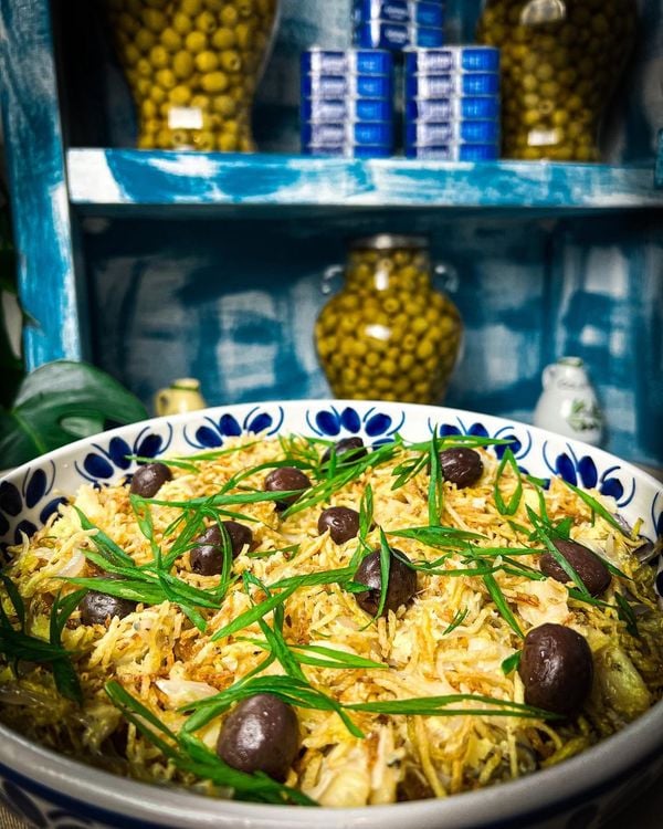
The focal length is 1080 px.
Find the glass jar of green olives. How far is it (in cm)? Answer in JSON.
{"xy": [388, 325], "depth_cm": 117.4}
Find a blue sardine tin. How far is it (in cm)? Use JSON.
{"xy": [452, 133], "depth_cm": 115.3}
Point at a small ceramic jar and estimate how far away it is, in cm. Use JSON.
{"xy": [569, 402], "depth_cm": 125.6}
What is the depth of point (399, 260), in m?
1.201
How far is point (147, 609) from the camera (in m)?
0.775
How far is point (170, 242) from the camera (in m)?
1.304
